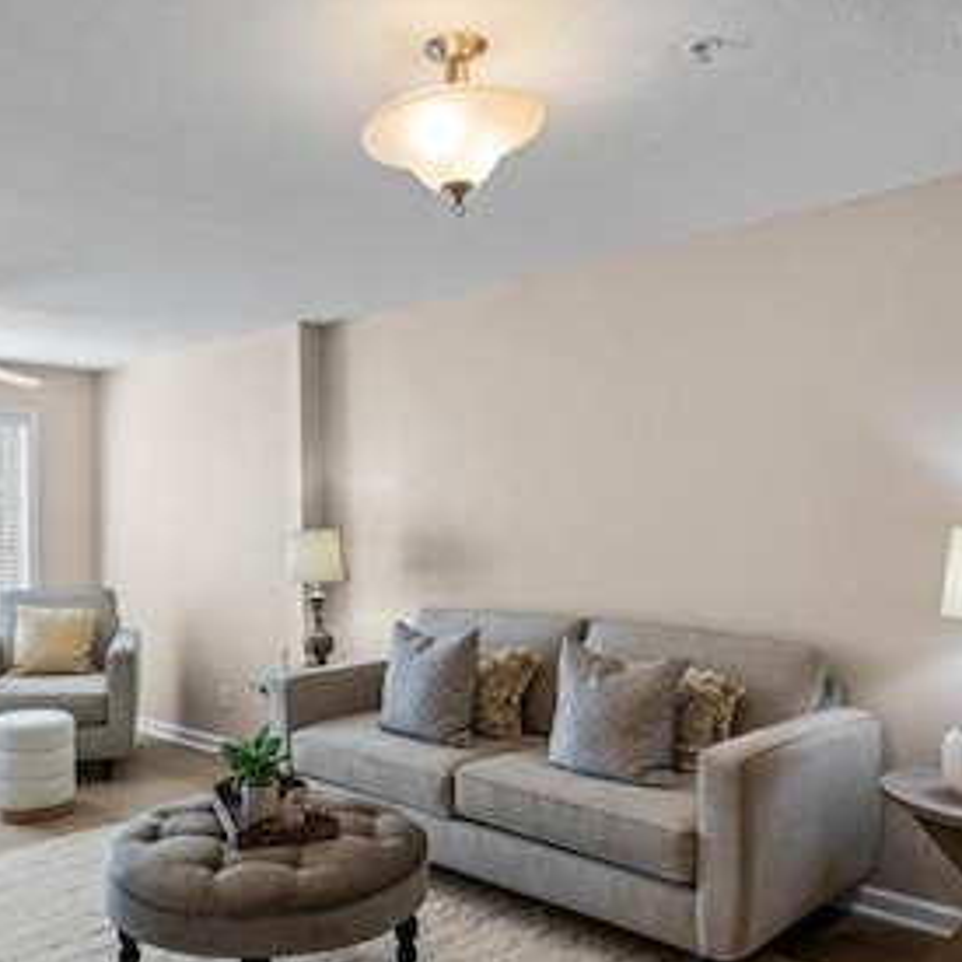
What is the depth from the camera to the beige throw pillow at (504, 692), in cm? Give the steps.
Edges: (509, 644), (499, 739)
True size across the line of sight ~ 36.9 cm
Size in pixels = sqrt((509 - 499)**2 + (739 - 644)**2) = 96 px
Focal length ~ 980 px
Distance from the camera = focal length * true size / size in pixels = 980 * 36.9 / 96 = 376.7 cm
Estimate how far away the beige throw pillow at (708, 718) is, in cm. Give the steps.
Edges: (705, 668), (690, 770)
True size across the line of sight ~ 33.8 cm
Size in pixels = sqrt((705 - 690)**2 + (770 - 668)**2) = 103 px
Distance from the camera = focal length * true size / size in pixels = 980 * 33.8 / 103 = 321.6 cm
